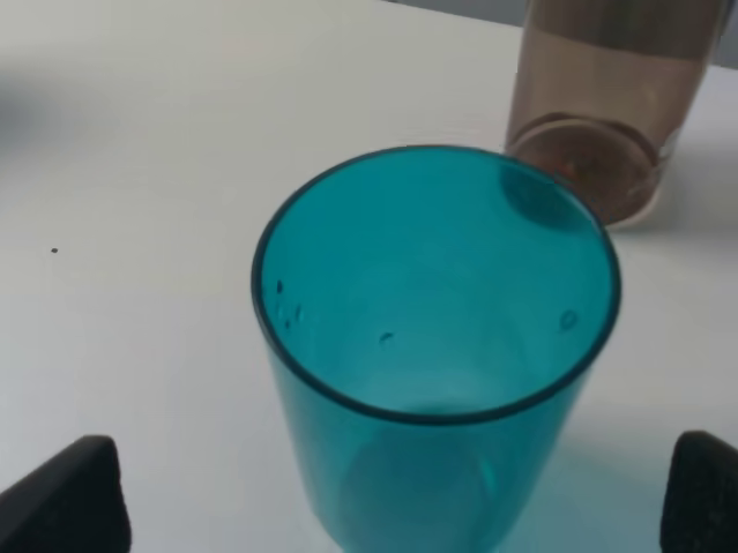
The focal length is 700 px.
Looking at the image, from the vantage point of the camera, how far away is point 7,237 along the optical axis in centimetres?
28.4

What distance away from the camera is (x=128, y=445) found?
0.743 ft

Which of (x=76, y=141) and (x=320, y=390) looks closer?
(x=320, y=390)

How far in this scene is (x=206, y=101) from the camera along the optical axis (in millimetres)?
339

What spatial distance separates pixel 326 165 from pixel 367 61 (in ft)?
0.264

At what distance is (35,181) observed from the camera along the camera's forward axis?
0.998ft

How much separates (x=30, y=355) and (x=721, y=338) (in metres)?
0.244

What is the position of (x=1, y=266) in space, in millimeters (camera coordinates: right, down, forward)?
(-141, -4, 274)

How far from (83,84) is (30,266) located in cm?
11.6

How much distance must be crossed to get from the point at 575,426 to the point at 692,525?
12.7cm

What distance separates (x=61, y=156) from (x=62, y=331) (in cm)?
9.8

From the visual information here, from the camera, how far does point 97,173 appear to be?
307 millimetres

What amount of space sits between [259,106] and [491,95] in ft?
0.370

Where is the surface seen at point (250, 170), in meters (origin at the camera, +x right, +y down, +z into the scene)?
(-0.052, -0.046, 0.308)

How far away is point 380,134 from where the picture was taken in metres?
0.327

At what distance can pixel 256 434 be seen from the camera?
0.228 metres

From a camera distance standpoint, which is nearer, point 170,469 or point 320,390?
point 320,390

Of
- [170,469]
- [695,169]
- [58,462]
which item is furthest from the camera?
[695,169]

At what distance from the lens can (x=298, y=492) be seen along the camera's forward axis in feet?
0.710

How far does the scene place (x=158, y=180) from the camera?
0.303 m

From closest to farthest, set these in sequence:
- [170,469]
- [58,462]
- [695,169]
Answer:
[58,462]
[170,469]
[695,169]

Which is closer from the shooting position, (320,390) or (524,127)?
(320,390)

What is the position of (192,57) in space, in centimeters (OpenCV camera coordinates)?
(-9.0, -11.2, 36.3)
